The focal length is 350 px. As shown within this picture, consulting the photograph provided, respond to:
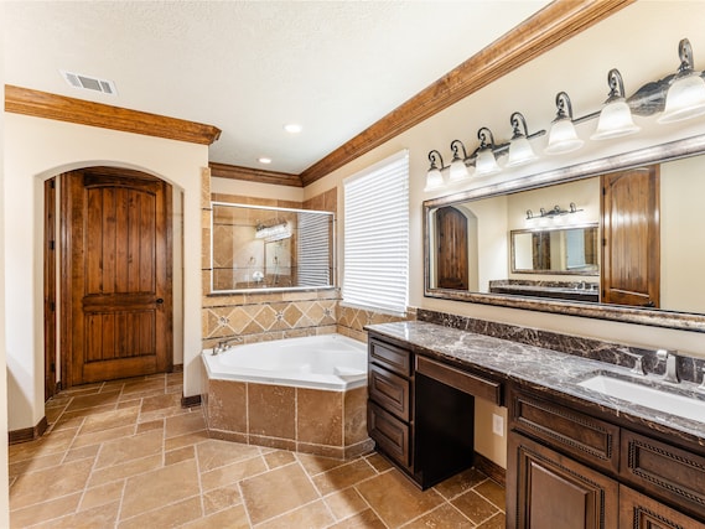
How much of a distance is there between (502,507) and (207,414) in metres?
2.18

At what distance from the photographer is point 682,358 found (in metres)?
1.31

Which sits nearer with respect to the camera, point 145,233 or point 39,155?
point 39,155

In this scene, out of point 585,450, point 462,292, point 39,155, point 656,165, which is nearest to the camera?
point 585,450

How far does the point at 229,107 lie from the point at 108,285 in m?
2.63

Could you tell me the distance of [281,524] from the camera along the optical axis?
181 cm

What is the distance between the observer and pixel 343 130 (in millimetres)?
3254

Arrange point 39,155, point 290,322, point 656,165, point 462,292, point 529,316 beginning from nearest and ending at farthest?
point 656,165, point 529,316, point 462,292, point 39,155, point 290,322

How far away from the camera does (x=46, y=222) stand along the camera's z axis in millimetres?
3421

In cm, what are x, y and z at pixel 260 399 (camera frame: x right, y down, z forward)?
(-68, 100, 258)

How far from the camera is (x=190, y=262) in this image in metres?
3.29

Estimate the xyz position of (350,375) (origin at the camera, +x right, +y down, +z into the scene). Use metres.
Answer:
(-0.01, 0.81, 2.52)

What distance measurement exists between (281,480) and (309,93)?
266 cm

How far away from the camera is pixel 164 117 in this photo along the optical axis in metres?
3.03

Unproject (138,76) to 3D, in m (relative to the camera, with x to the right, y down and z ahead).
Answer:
(-1.45, -1.28, 2.39)

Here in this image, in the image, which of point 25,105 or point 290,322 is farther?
point 290,322

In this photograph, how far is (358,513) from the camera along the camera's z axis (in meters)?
1.88

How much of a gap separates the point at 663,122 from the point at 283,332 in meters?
3.40

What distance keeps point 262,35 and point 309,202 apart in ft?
9.46

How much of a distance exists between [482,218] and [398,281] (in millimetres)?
1002

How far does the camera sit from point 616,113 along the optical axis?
1.44m

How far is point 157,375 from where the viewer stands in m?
4.22

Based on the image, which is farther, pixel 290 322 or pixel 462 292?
pixel 290 322
